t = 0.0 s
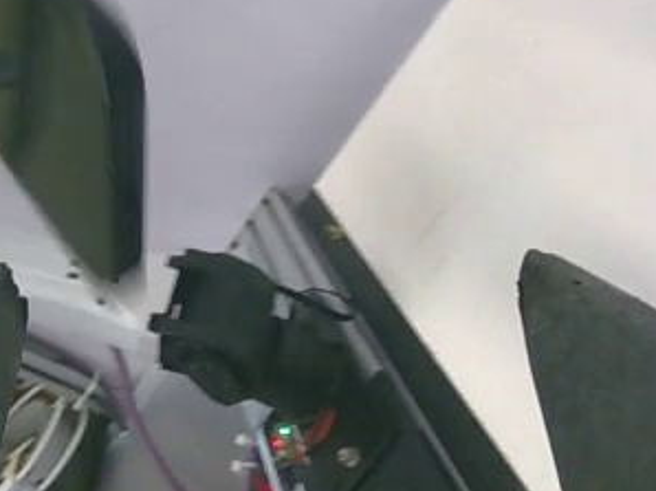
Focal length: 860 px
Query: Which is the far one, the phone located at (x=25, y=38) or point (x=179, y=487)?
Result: Point (x=179, y=487) is more distant.
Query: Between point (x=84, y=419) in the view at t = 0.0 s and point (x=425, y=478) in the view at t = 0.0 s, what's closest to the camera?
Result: That would be point (x=425, y=478) in the view at t = 0.0 s.
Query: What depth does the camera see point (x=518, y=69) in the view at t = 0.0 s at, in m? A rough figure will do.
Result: It's roughly 0.66 m from the lens.
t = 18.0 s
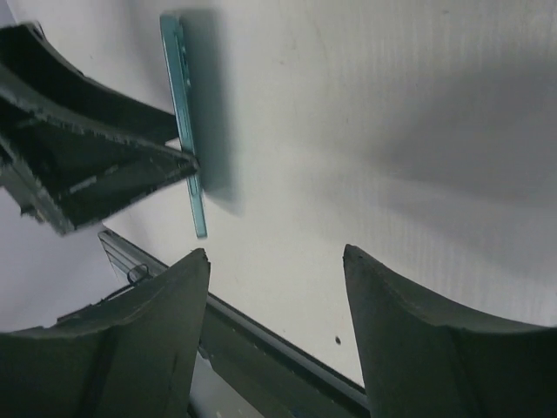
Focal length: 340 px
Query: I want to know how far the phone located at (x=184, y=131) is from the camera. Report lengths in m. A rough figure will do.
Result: Approximately 0.21 m.
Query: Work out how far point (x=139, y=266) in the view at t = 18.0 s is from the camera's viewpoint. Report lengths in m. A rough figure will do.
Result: 0.58 m, roughly.
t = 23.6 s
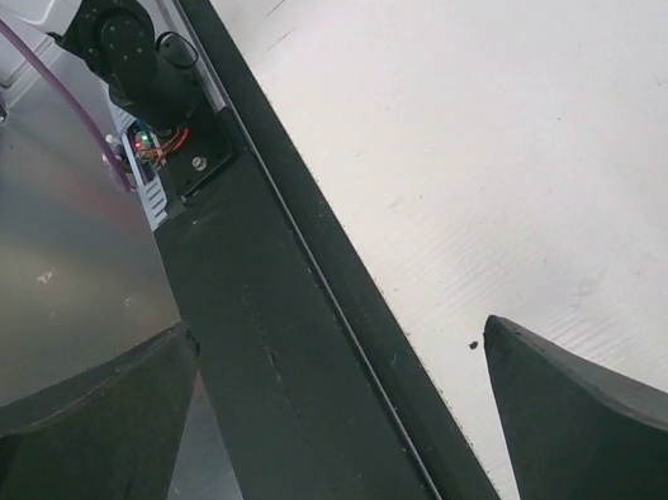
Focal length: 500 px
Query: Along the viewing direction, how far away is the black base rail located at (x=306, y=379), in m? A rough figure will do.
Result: Roughly 0.36 m from the viewpoint.
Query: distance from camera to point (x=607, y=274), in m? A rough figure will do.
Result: 0.29 m from the camera.
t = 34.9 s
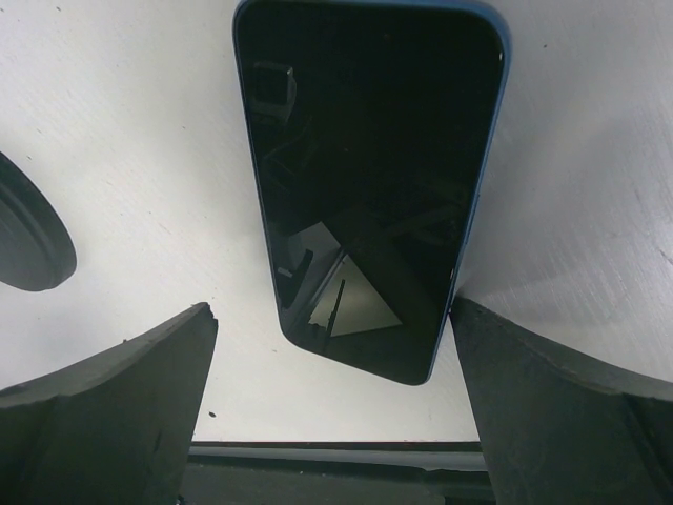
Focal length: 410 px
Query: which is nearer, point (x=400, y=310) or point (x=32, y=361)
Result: Point (x=400, y=310), I think.
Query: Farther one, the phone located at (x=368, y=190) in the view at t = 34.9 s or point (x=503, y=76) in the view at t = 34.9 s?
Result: Looks like the phone located at (x=368, y=190) in the view at t = 34.9 s.
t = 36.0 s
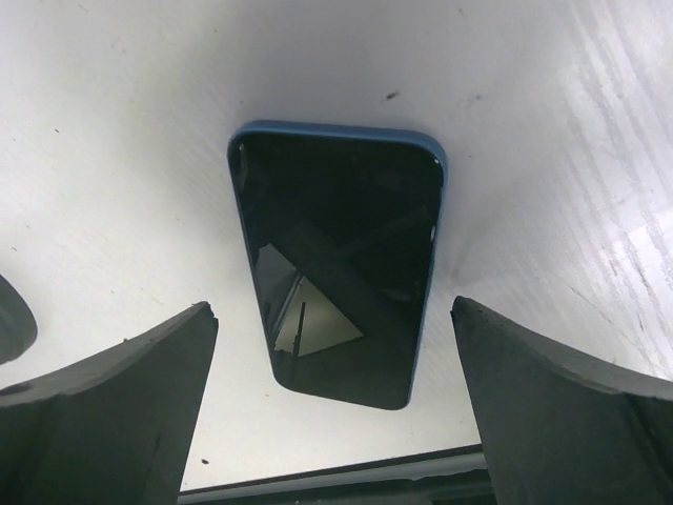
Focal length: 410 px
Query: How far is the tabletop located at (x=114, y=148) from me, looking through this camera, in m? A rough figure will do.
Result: 0.15 m.
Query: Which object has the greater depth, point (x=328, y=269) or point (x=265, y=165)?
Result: Point (x=328, y=269) lies farther out.
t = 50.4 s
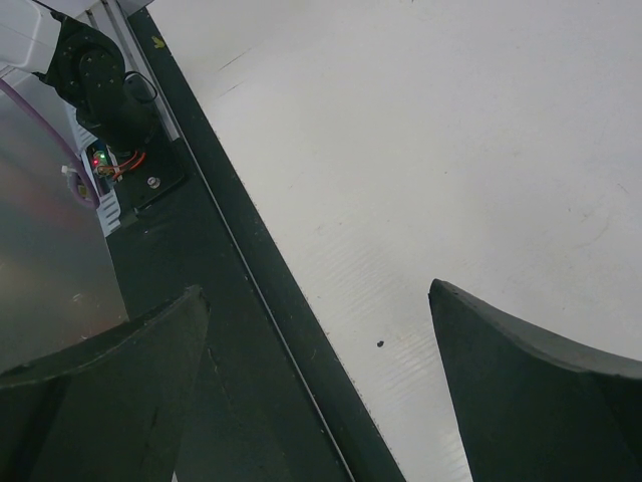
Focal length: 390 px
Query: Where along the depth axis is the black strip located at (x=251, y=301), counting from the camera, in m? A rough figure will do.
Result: It's 0.36 m away.
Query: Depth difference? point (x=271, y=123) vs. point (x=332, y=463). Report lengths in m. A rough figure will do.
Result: About 0.14 m.
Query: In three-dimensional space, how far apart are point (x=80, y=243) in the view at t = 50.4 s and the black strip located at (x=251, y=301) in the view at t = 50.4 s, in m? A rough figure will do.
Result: It comes to 0.23 m.
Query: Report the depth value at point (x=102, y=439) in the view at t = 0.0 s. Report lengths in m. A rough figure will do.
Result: It's roughly 0.95 m from the lens.
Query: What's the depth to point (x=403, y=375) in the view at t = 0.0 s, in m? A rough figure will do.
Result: I'd say 0.60 m.
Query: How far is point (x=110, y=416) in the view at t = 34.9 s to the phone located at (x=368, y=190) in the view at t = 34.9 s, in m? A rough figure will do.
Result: They're about 0.09 m apart.
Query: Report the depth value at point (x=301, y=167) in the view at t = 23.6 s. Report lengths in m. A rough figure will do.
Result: Somewhere near 0.43 m.
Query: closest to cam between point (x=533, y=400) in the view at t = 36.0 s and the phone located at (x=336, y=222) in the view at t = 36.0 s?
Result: Looks like point (x=533, y=400) in the view at t = 36.0 s.
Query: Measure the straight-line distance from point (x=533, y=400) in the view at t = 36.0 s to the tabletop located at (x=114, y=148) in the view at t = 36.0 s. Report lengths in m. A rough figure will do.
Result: Best guess: 0.16 m.
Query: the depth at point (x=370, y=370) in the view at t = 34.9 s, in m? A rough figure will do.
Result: Approximately 0.18 m.
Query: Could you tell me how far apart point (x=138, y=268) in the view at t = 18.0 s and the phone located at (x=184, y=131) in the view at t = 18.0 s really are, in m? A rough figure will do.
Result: My estimate is 0.44 m.
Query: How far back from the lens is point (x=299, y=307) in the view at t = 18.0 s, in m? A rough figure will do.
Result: Approximately 0.26 m.
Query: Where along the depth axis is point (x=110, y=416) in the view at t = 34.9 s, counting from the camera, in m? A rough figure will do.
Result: The depth is 0.08 m.
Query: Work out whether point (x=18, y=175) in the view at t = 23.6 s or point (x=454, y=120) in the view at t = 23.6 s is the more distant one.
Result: My answer is point (x=18, y=175) in the view at t = 23.6 s.
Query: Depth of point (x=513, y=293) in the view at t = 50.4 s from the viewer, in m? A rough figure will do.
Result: Maybe 0.31 m.
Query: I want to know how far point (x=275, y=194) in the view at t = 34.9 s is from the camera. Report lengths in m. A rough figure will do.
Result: About 0.14 m from the camera.
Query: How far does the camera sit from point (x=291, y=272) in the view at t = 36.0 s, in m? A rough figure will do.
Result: About 0.16 m.
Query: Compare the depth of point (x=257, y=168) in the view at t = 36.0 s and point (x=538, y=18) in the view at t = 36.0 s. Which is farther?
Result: Point (x=257, y=168) in the view at t = 36.0 s sits farther back.
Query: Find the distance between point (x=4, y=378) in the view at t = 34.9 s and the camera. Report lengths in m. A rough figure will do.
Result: About 0.53 m.
